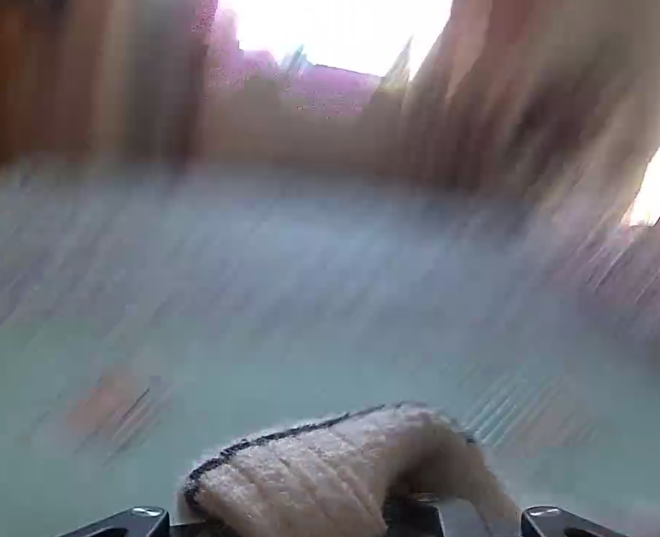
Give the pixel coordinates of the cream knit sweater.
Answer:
(330,489)

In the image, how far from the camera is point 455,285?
3.811ft

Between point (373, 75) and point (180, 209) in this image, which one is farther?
point (373, 75)

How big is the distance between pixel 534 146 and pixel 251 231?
4.879 feet

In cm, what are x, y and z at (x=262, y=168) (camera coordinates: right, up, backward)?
(-27.7, 41.8, -225.4)

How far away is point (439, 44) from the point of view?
2.15 meters

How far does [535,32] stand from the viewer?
6.985ft

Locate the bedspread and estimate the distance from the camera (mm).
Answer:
(116, 349), 722 mm

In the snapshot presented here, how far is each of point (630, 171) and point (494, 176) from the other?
0.60 m

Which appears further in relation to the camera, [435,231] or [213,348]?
[435,231]

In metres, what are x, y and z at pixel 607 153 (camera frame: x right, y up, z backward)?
(1.179, 0.527, -2.134)

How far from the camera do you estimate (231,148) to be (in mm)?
2184

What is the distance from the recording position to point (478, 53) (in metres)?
2.16

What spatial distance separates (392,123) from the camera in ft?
7.54

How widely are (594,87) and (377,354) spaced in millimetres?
1991

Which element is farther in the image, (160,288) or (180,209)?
(180,209)

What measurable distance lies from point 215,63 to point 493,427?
1.81 meters

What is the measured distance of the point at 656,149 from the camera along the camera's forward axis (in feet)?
6.27

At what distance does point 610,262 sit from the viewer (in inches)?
52.20
